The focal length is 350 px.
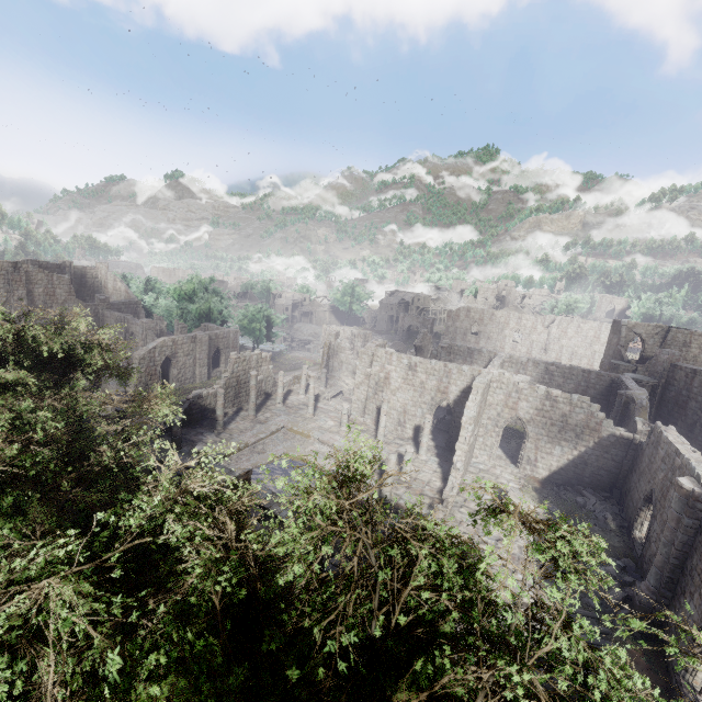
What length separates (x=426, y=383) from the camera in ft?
93.0

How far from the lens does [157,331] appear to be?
5181cm

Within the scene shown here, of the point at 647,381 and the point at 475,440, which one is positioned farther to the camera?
the point at 647,381

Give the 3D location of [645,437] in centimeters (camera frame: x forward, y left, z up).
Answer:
(2139, -1795, -525)

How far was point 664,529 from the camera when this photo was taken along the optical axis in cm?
1550

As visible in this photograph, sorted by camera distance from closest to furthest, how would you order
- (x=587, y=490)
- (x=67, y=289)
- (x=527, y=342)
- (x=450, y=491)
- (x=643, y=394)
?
1. (x=450, y=491)
2. (x=587, y=490)
3. (x=643, y=394)
4. (x=67, y=289)
5. (x=527, y=342)

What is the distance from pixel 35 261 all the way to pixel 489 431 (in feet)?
201

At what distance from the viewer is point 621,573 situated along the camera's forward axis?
16.5 m

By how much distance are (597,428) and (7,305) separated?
59507mm

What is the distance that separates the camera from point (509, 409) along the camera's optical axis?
2541 cm

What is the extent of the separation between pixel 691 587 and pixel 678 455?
554 cm

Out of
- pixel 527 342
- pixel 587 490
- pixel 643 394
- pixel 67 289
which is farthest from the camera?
pixel 527 342

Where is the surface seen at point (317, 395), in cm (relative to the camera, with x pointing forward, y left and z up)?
(3572, 340, -452)

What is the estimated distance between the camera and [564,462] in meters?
24.2

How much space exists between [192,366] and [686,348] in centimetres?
5142

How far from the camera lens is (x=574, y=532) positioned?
466 cm

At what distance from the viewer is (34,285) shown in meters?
42.5

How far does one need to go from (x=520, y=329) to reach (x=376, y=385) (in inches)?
1947

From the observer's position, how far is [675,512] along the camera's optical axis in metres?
13.6

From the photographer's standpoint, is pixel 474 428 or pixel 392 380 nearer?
pixel 474 428

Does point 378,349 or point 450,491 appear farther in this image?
point 378,349

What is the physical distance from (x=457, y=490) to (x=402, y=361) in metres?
10.8

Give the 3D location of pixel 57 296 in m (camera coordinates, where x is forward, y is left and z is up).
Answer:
(44.72, 37.38, 6.92)
